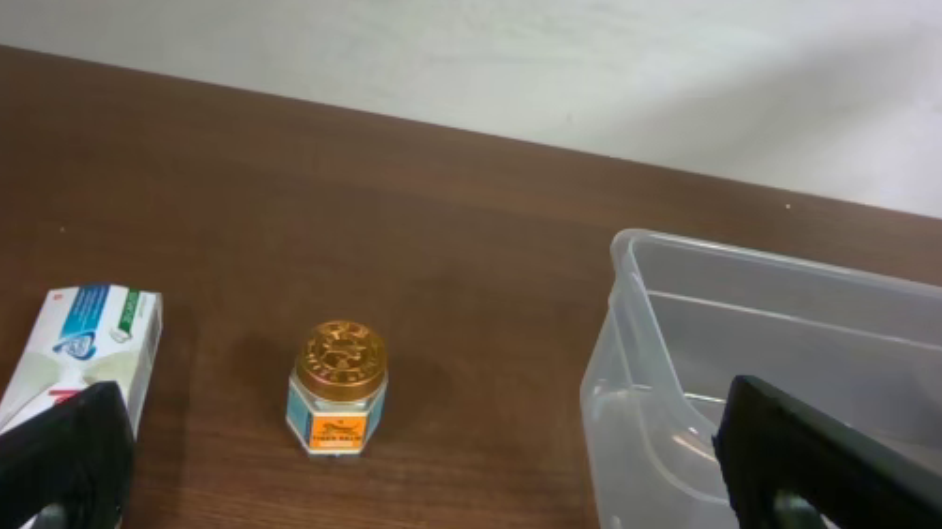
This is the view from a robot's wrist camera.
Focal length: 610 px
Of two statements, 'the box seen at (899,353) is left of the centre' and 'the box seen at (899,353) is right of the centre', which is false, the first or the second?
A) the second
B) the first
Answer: B
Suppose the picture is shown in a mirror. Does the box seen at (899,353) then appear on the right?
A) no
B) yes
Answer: A
